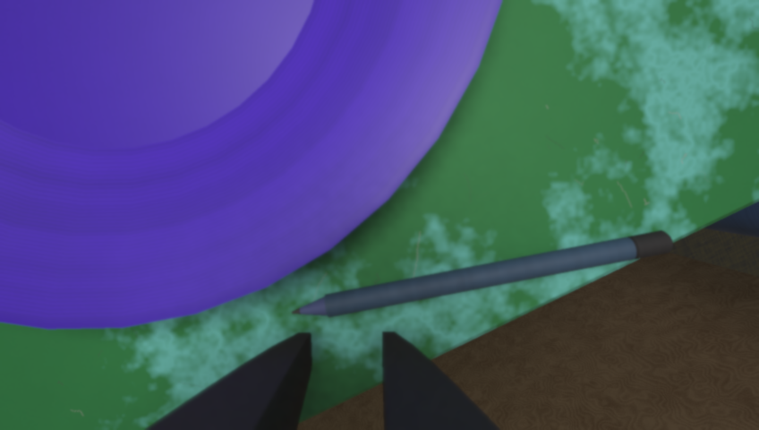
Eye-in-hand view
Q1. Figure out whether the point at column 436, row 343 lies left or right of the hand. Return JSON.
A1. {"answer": "right"}

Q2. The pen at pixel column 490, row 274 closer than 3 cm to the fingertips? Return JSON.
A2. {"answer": false}

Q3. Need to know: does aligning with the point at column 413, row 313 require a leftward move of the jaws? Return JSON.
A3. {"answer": false}

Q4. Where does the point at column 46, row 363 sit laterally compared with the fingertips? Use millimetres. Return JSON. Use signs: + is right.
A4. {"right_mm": -102}

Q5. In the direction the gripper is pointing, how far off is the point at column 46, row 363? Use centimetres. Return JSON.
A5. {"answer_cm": 0.5}

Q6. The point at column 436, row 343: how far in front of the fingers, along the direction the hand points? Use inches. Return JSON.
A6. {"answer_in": 0.2}

